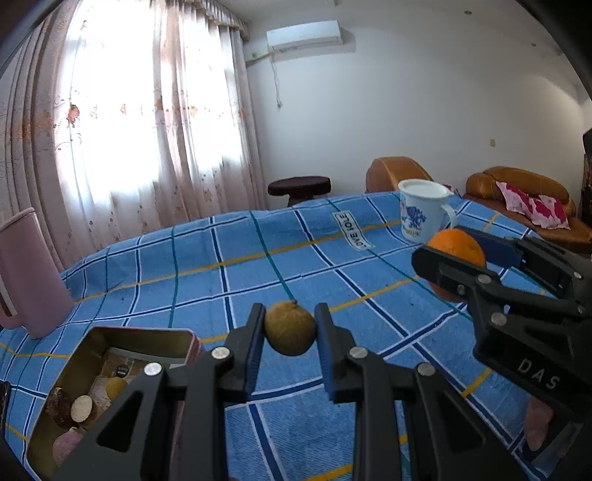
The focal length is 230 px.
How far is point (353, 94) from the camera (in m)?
1.879
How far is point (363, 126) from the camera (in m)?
2.017
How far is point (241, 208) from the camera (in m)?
2.099
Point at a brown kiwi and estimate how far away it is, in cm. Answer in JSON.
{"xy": [289, 328], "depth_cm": 10.0}
